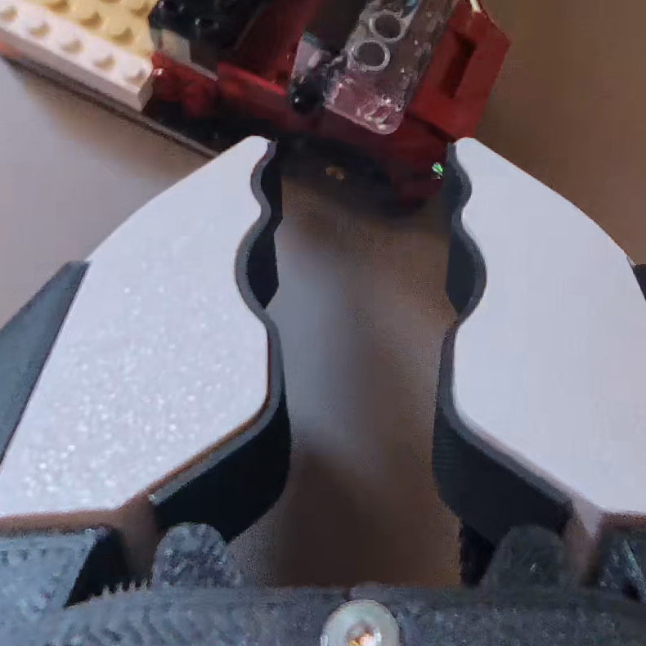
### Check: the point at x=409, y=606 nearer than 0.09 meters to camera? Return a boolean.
True

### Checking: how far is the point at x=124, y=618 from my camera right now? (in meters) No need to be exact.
About 0.06 meters from the camera.

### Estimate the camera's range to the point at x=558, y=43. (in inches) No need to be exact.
The point at x=558, y=43 sits about 7 inches away.

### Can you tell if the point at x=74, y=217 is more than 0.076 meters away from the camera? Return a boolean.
True

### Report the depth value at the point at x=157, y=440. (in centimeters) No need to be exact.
It's roughly 7 centimeters from the lens.

